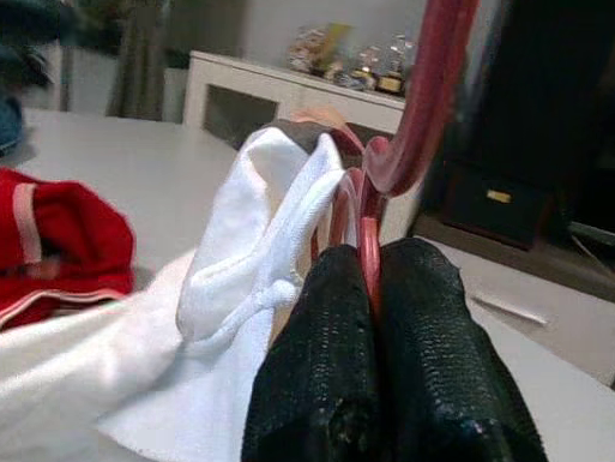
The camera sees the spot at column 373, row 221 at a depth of 90 millimetres.
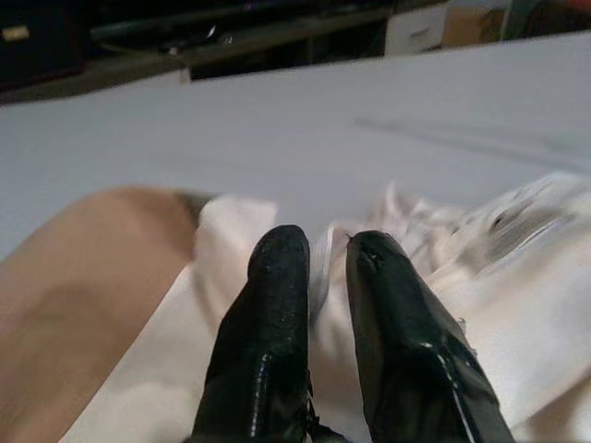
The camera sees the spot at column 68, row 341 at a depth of 136 millimetres.
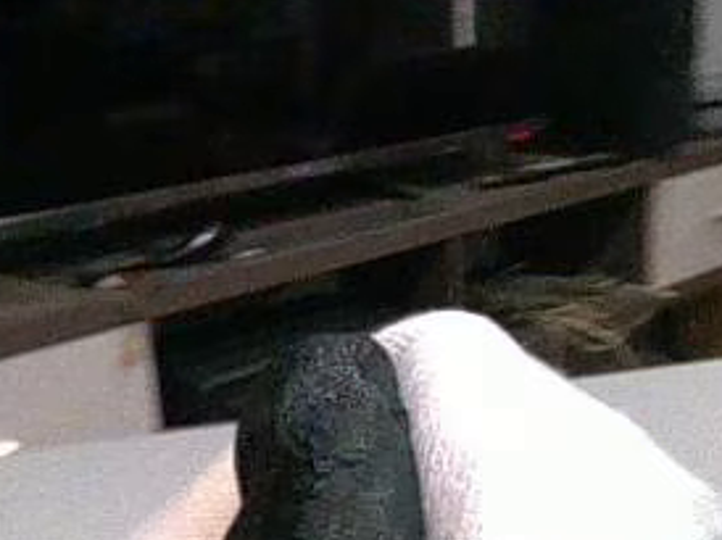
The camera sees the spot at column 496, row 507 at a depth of 69 millimetres.
